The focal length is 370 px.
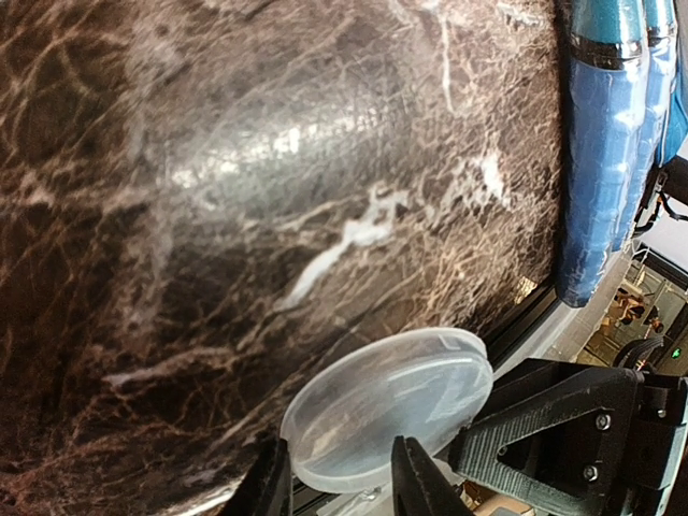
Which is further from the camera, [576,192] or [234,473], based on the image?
[576,192]

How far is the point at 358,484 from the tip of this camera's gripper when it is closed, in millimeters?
22

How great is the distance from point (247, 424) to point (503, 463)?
92 millimetres

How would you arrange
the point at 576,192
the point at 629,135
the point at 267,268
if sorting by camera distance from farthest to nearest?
the point at 576,192 → the point at 629,135 → the point at 267,268

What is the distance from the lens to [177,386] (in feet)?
0.200

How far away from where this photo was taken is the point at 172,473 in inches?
2.86

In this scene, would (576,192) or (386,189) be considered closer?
(386,189)

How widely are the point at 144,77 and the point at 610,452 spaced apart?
177 millimetres

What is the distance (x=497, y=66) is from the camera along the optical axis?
0.069 meters

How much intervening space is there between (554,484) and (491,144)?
12.6cm

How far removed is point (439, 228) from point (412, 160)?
0.075 ft

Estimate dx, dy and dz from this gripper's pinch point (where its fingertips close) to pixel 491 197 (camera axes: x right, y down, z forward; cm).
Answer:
(4.1, -7.1, 0.2)

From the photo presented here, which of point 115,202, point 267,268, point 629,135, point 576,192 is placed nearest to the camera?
point 115,202

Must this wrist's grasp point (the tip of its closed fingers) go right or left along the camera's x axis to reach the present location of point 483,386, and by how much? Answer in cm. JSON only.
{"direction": "right", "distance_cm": 4.5}

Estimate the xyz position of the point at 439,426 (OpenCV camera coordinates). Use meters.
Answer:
(0.034, 0.054, 0.107)

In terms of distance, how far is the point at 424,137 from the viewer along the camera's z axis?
67mm

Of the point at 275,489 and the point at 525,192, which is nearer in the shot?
the point at 275,489

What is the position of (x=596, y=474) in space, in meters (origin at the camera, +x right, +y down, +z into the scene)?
(0.103, 0.085, 0.103)

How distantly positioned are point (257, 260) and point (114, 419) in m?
0.041

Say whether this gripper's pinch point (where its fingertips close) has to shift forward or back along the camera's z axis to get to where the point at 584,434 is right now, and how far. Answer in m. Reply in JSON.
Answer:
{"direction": "forward", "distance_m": 0.020}

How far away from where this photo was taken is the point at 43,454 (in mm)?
48

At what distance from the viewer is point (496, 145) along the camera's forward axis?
0.273 ft

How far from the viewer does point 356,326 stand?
0.085 meters

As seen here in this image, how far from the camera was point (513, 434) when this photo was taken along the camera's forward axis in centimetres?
10.7

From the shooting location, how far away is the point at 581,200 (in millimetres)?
115

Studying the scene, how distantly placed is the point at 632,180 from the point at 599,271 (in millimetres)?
48

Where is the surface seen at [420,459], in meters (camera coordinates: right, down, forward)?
(0.020, 0.048, 0.077)
